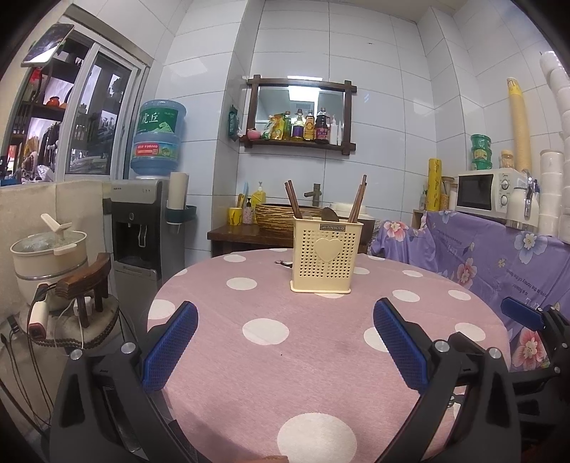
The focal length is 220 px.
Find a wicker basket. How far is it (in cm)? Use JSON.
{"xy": [274, 217], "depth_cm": 106.0}
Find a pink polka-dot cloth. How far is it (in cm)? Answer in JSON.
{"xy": [280, 370], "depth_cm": 22.3}
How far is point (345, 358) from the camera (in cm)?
24.8
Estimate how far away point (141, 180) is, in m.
0.800
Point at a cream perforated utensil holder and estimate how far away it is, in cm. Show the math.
Pixel: (325, 248)
Endpoints: (293, 254), (355, 257)
Size in pixels = √((355 − 293)² + (257 − 254)²) = 62 px
True size ≈ 13.1 cm
Distance = focal length × true size / size in pixels = 220 × 13.1 / 62 = 46.5 cm
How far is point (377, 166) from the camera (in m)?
1.368
